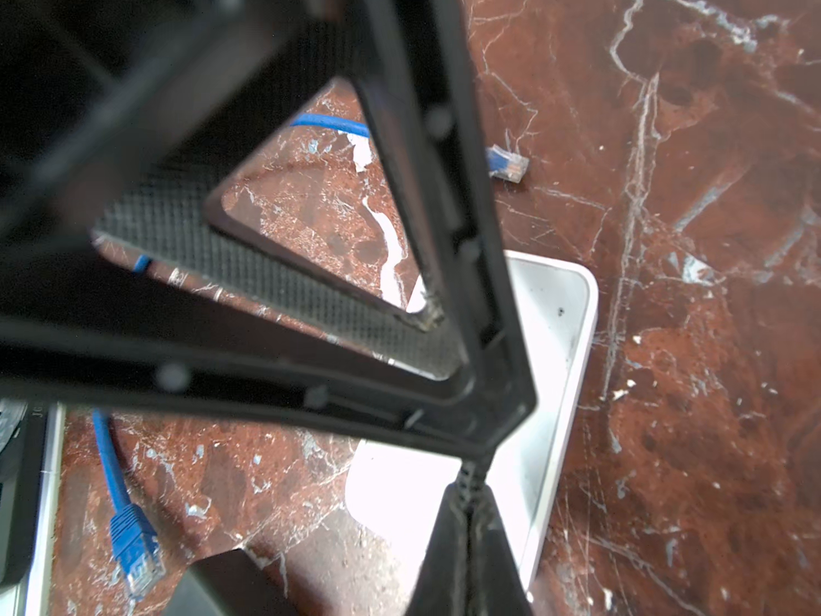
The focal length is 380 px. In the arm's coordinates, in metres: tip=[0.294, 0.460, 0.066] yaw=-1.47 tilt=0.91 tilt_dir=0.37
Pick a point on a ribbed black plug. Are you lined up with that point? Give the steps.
Ribbed black plug: pixel (467, 482)
Spot straight below the gripper: (504, 484)
Gap right in the picture ~ 0.004 m
Gap up in the picture ~ 0.005 m
Picture right, in the arm's axes = (cos(yaw), sin(yaw)) = (cos(-1.47), sin(-1.47)) = (0.101, -0.995)
Picture up, in the arm's axes = (-sin(yaw), cos(yaw)) = (0.995, 0.101)
Move = gap right * picture right + gap up * picture up = 0.004 * (0.101, -0.995) + 0.005 * (0.995, 0.101) = (0.005, -0.003) m
Goal = tip + move = (0.294, 0.460) + (0.005, -0.003) = (0.299, 0.457) m
Distance to move = sqrt(0.005**2 + (-0.003)**2) = 0.006 m
Lined up (within 0.02 m)? 0.006 < 0.02, so yes
